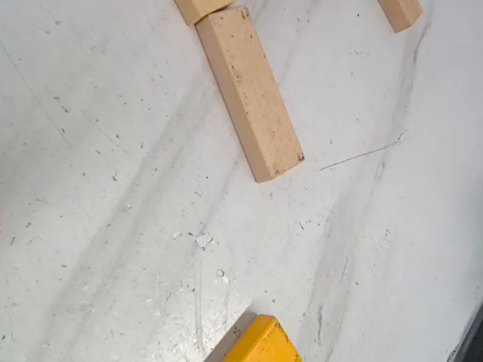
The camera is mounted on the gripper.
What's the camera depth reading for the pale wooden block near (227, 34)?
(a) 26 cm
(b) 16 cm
(a)
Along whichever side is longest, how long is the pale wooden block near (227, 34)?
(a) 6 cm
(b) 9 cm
(b)
